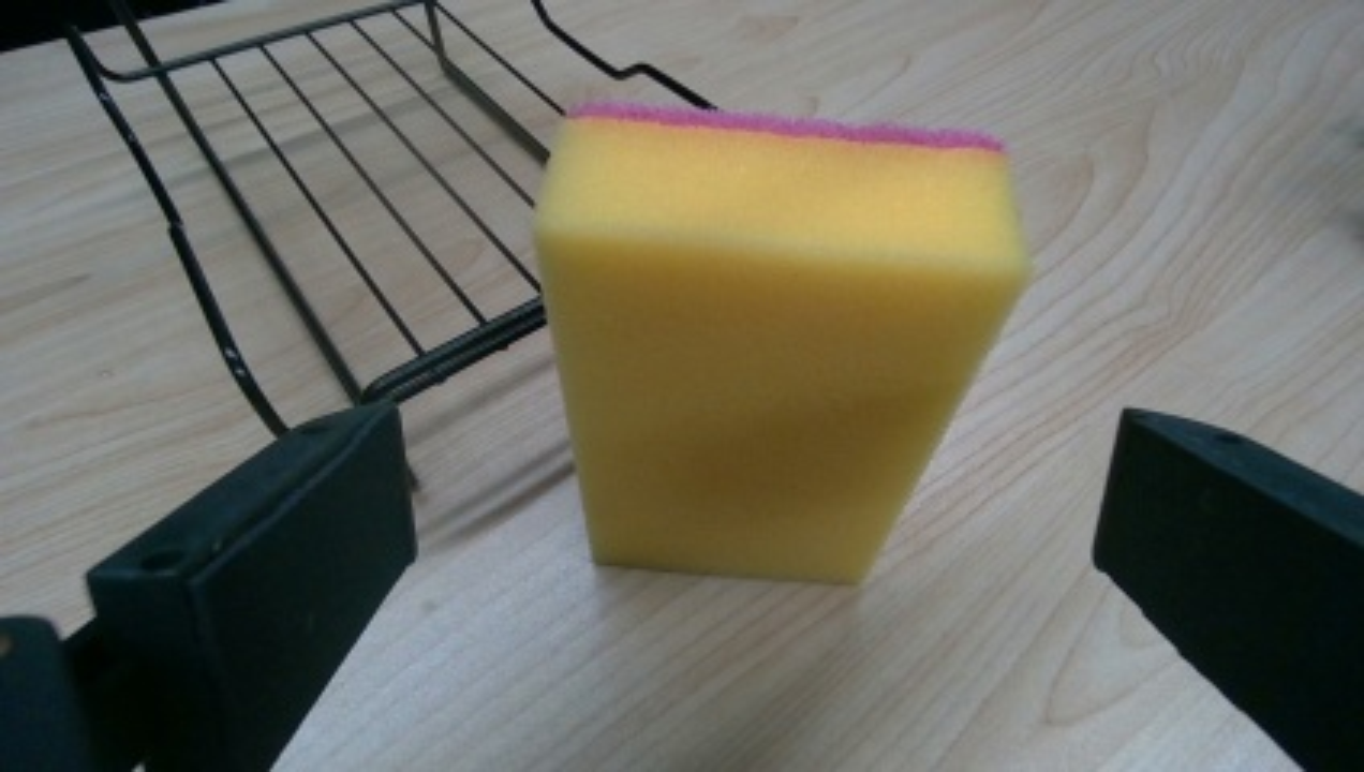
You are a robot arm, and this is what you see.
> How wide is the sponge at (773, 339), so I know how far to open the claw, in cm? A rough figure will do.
It measures about 7cm.
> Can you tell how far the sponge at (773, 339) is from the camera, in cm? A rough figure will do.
I'd estimate 11cm.
